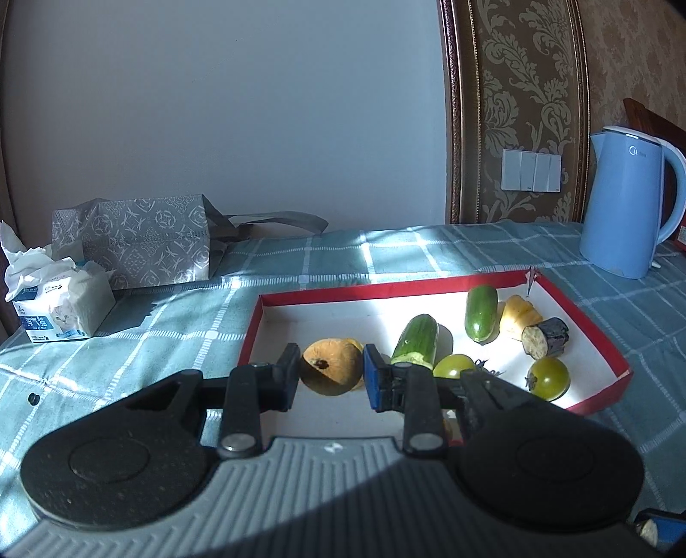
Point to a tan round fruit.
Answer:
(331, 366)

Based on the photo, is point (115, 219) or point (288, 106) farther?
point (288, 106)

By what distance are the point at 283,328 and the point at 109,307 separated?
0.27 m

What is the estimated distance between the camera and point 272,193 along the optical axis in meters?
0.67

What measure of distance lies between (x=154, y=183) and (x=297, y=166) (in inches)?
13.51

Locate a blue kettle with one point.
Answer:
[626, 202]

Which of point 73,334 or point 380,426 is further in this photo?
point 73,334

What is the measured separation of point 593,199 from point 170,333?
0.64 m

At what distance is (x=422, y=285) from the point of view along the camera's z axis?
12.87 inches

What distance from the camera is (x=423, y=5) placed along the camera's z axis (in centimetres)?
48.3

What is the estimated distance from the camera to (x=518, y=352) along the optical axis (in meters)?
0.25

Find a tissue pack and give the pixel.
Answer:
(56,309)

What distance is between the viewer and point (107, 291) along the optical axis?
14.26 inches

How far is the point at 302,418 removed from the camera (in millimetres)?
215

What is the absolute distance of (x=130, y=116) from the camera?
1.877ft

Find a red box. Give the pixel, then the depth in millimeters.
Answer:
[600, 335], 207 millimeters

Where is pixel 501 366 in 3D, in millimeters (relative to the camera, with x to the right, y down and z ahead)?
(147, 82, 241)

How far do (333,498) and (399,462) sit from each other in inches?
0.61

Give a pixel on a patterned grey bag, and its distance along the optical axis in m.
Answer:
[137, 241], 0.395 m

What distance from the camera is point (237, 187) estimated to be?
0.66 meters

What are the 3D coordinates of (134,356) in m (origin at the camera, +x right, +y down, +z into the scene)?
(-0.208, 0.088, 0.280)

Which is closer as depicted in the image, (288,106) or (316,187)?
(288,106)
